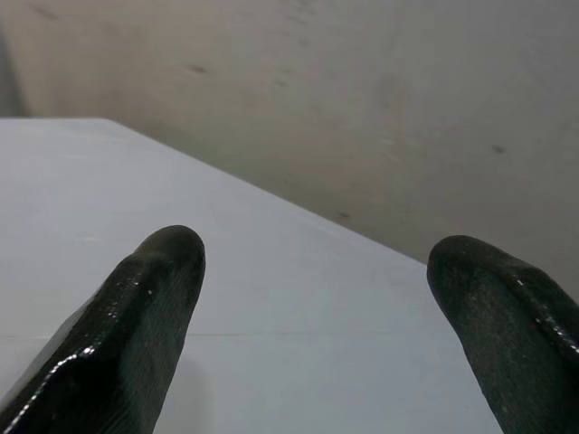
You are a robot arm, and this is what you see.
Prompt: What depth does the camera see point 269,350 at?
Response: 9.9 in

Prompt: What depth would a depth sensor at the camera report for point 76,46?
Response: 39.0 in

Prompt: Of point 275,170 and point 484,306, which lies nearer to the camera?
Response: point 484,306

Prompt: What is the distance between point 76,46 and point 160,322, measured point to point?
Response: 46.4 in

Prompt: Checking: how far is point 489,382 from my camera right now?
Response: 3.0 in

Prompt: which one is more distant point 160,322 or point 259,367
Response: point 259,367

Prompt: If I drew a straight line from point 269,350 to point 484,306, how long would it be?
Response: 7.7 in

